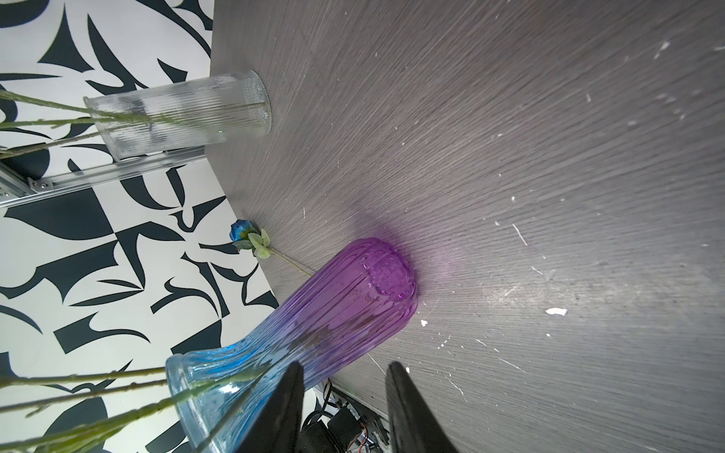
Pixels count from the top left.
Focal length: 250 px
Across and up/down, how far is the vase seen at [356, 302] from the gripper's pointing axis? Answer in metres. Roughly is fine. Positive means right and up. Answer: (0.01, -0.08)
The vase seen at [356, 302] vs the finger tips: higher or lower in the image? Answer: higher
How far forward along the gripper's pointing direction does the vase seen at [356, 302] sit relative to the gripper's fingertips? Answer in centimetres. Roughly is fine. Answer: 12
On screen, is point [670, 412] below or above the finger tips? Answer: below
